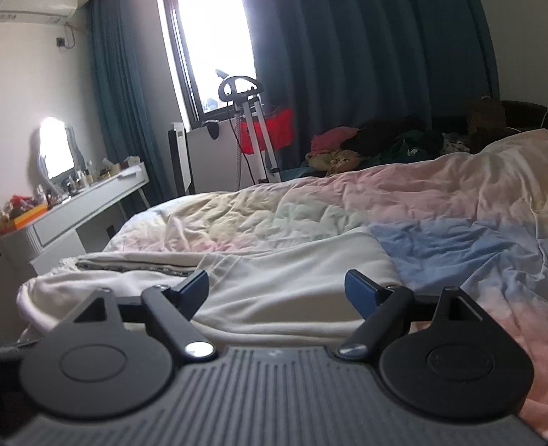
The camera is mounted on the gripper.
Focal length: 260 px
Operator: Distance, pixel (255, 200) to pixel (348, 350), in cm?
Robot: around 65.0 centimeters
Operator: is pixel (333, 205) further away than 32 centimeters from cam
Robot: yes
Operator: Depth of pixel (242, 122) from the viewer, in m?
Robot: around 1.273 meters
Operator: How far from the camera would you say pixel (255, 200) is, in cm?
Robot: around 69.7 centimeters
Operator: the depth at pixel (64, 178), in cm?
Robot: around 140.3 centimeters
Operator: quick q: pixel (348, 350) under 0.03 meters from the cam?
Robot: no
